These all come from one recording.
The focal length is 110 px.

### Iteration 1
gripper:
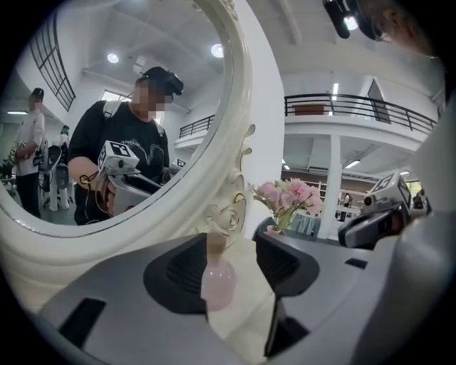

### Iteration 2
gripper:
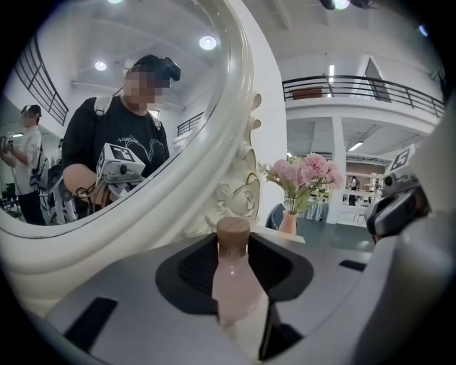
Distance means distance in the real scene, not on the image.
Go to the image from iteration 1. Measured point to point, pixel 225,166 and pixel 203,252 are 0.132 m apart.
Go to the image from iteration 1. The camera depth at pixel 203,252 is 0.089 m.
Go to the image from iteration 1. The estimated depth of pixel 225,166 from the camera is 0.181 m.
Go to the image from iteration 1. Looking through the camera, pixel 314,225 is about 2.047 m away.
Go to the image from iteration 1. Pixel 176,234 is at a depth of 0.122 m.
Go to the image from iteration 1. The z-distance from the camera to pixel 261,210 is 0.582 m.
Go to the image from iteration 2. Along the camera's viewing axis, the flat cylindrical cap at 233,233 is 0.089 m out.
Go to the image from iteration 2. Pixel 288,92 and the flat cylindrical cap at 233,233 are 3.811 m apart.
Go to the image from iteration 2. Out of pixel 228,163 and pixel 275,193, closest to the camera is pixel 228,163.
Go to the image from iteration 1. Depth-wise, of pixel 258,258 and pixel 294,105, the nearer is pixel 258,258.
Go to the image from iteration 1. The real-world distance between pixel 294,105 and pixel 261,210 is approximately 3.555 m.
